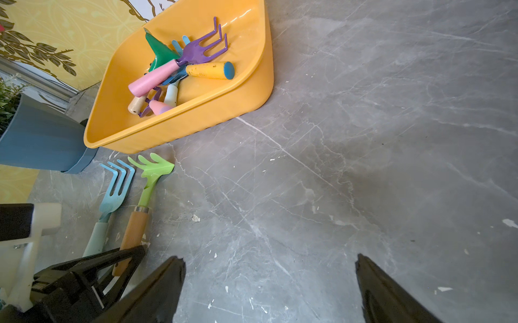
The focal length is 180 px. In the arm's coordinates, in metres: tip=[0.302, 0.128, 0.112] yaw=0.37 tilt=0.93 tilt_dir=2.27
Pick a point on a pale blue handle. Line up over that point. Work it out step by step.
Pale blue handle: at (96, 243)
Spot straight below the gripper: (306, 256)
Offset right in the image ≈ -0.343 m
Offset up in the image ≈ 0.010 m
Image right, in the arm's axes = (cos(yaw), sin(yaw)) = (cos(0.37), sin(0.37)) = (0.932, 0.362)
Image up, in the arm's axes = (-sin(yaw), cos(yaw)) = (-0.362, 0.932)
Move = offset right * image right + offset up * image up = -0.343 * (0.932, 0.362) + 0.010 * (-0.362, 0.932) = (-0.323, -0.115) m
Goal = tip + move = (0.302, 0.128) + (-0.323, -0.115) = (-0.021, 0.013) m
Distance to move = sqrt((-0.323)^2 + (-0.115)^2) = 0.343 m
Already lined up (within 0.02 m)? 0.343 >= 0.02, so no
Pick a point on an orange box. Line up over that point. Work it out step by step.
Orange box: at (213, 101)
Spot straight below the gripper: (306, 256)
Offset right in the image ≈ -0.086 m
Offset up in the image ≈ 0.162 m
Image right, in the arm's axes = (cos(yaw), sin(yaw)) = (cos(0.37), sin(0.37)) = (0.932, 0.362)
Image up, in the arm's axes = (-sin(yaw), cos(yaw)) = (-0.362, 0.932)
Move = offset right * image right + offset up * image up = -0.086 * (0.932, 0.362) + 0.162 * (-0.362, 0.932) = (-0.139, 0.120) m
Goal = tip + move = (0.302, 0.128) + (-0.139, 0.120) = (0.163, 0.248) m
Distance to move = sqrt((-0.139)^2 + 0.120^2) = 0.184 m
Already lined up (within 0.02 m)? 0.184 >= 0.02, so no
